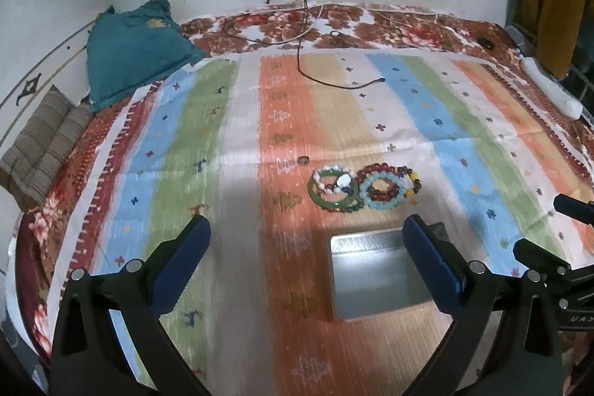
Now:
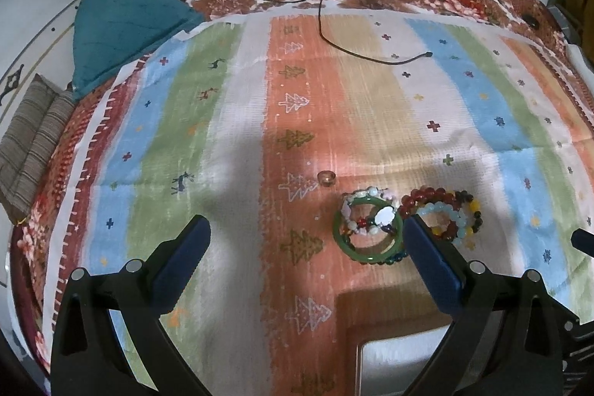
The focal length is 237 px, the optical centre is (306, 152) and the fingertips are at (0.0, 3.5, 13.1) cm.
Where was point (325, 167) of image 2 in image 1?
[302, 154]
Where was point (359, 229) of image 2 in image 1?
[326, 189]
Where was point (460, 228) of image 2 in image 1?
[401, 188]
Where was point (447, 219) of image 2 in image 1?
[390, 182]
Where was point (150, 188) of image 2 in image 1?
[173, 173]
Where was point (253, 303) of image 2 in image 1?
[253, 237]
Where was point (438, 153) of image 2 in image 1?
[383, 144]
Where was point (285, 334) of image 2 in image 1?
[277, 259]
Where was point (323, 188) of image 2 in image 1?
[301, 166]
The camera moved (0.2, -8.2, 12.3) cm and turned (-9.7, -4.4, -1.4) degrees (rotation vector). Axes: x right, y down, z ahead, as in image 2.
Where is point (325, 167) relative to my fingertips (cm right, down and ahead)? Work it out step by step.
Match in image 1: (302, 154)
Lens distortion: small
Corrected for the turn = (302, 154) rotated by (9.7, 4.4, 1.4) degrees = (321, 114)
Shift in y = 114 - 167 = -53 px
Pixels from centre = 114 - 152 = -38 px
Depth = (focal length * move down - pixels from centre * move ahead) / shift = (237 * (-8.2) - (-38) * 12.3) / (-53) = (-1943.4 - (-467.4)) / (-53) = -1476 / (-53) = 27.8 cm
Right of the camera = (x - centre x) * depth / focal length = (325 - 306) * 27.8 / 237 = 2.2 cm
Down from the camera = (y - centre y) * depth / focal length = (167 - 152) * 27.8 / 237 = 1.8 cm
Offset = (right, down, depth) - fingertips = (2.2, 1.8, 27.8) - (0.0, 3.5, 13.1) = (2.2, -1.7, 14.7) cm
Would closing now pinch that exact spot? no
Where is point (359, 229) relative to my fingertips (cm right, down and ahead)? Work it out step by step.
Match in image 1: (326, 189)
Lens distortion: small
Corrected for the turn = (326, 189) rotated by (9.7, 4.4, 1.4) degrees = (344, 149)
Shift in y = 149 - 229 = -80 px
Pixels from centre = 149 - 152 = -3 px
Depth = (focal length * move down - pixels from centre * move ahead) / shift = (237 * (-8.2) - (-3) * 12.3) / (-80) = (-1943.4 - (-36.9)) / (-80) = -1906.5 / (-80) = 23.8 cm
Right of the camera: about 5.6 cm
Down from the camera: about 8.2 cm
Offset = (right, down, depth) - fingertips = (5.6, 8.2, 23.8) - (0.0, 3.5, 13.1) = (5.6, 4.7, 10.7) cm
Would closing now pinch that exact spot? no
